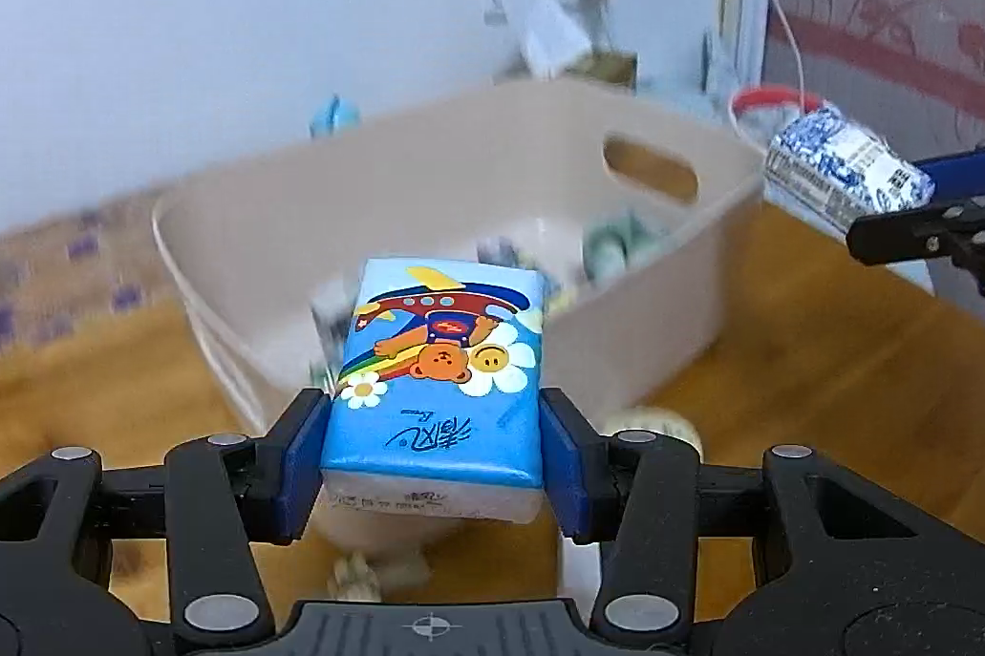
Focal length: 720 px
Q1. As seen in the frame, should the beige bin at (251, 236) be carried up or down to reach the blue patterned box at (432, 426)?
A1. Down

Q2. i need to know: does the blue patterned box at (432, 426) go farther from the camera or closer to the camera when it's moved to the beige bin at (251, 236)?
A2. Farther

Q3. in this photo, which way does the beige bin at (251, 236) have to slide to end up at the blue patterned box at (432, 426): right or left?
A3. Right

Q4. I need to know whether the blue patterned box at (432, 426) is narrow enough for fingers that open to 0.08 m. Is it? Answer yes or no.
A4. Yes

